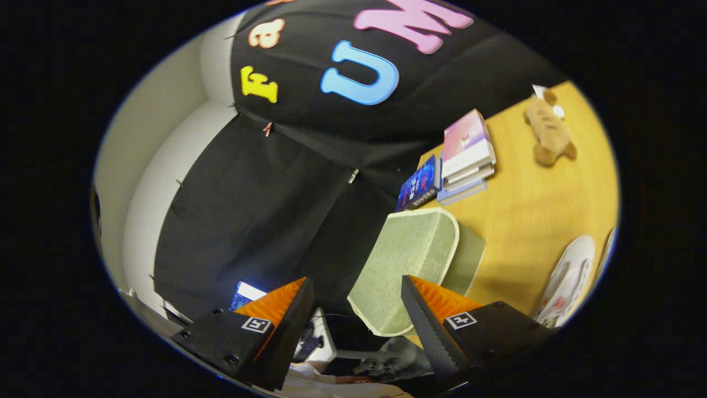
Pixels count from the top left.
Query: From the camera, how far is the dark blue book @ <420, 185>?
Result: 61.5 centimeters
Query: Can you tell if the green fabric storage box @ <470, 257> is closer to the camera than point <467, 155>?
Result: yes
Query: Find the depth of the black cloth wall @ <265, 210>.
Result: 97.0 centimeters
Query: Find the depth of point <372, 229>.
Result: 107.4 centimeters
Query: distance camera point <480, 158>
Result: 34.4 centimeters
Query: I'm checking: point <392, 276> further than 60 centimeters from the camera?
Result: no
